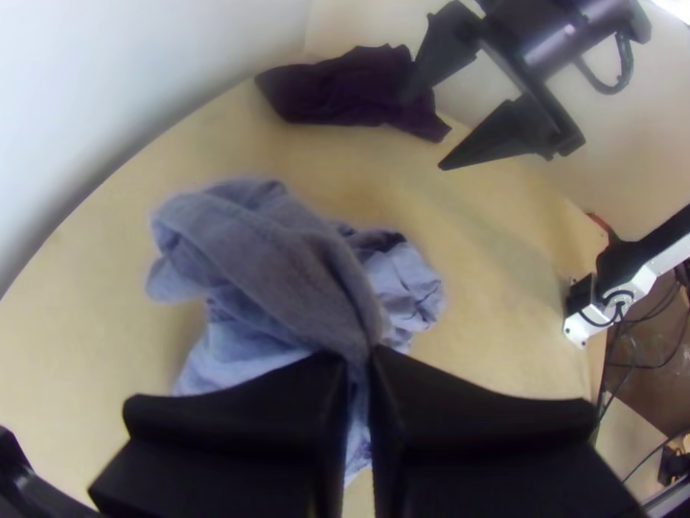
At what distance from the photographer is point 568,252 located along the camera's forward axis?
0.47 m

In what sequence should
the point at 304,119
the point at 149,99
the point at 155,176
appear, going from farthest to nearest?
the point at 149,99, the point at 304,119, the point at 155,176

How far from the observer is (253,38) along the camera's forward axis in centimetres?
67.8

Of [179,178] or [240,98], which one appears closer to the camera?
[179,178]

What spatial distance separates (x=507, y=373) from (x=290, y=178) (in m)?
0.37

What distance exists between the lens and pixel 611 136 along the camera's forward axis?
71.5cm

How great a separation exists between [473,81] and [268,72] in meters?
0.55

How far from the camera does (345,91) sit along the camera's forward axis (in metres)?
0.46

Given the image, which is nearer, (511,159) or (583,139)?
(583,139)

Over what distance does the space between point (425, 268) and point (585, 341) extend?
302mm

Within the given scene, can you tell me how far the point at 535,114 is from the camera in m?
0.17

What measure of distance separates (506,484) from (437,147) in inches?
21.77

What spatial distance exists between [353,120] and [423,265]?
280 millimetres

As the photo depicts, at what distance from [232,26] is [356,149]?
1.550 feet

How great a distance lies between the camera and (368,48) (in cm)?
53.6

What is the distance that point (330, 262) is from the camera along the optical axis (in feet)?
0.36

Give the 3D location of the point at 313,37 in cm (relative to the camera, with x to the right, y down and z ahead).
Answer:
(-10.5, -69.9, 87.5)

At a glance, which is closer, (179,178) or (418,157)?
(179,178)

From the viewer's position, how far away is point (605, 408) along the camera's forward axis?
13.21 inches

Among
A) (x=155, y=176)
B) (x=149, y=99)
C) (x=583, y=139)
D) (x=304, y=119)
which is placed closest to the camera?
(x=583, y=139)

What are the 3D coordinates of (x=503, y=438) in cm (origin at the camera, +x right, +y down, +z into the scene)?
(2.1, 2.4, 3.6)

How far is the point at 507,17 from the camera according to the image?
6.15 inches

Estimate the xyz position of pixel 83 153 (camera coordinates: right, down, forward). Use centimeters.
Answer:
(-47.9, -19.3, 44.1)
